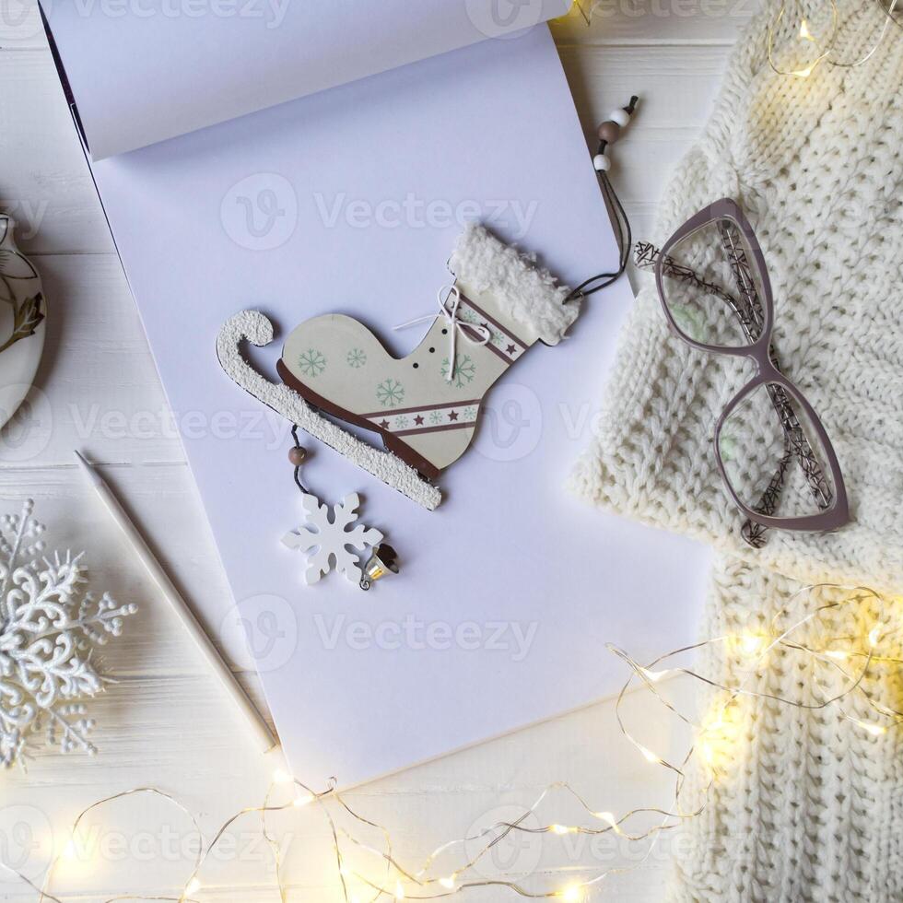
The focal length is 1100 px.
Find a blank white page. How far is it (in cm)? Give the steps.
Position in the image: (507, 495)
Edges: (334, 88), (480, 738)
Apparent size = sqrt((480 - 334)^2 + (738 - 88)^2) = 666 px
Actual size: about 29.4 cm
Depth = focal length * actual size / apparent size = 1100 * 29.4 / 666 = 48.6 cm
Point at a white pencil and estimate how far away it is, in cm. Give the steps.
Position in the image: (179, 608)
Edges: (76, 451), (271, 749)
Apparent size = sqrt((271 - 76)^2 + (749 - 451)^2) = 356 px
Actual size: about 15.6 cm
Depth = focal length * actual size / apparent size = 1100 * 15.6 / 356 = 48.2 cm
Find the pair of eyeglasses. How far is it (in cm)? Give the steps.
Position in the image: (767, 404)
Edges: (691, 216), (803, 528)
Apparent size = sqrt((803 - 691)^2 + (528 - 216)^2) = 331 px
Actual size: about 14.2 cm
Depth = focal length * actual size / apparent size = 1100 * 14.2 / 331 = 47.2 cm
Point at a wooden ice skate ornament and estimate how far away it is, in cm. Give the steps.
Position in the image: (416, 381)
Edges: (284, 416), (579, 297)
Apparent size = sqrt((579 - 284)^2 + (416 - 297)^2) = 318 px
Actual size: about 14.0 cm
Depth = focal length * actual size / apparent size = 1100 * 14.0 / 318 = 48.4 cm
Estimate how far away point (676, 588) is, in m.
0.489
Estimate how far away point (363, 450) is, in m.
0.479
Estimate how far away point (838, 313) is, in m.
0.471
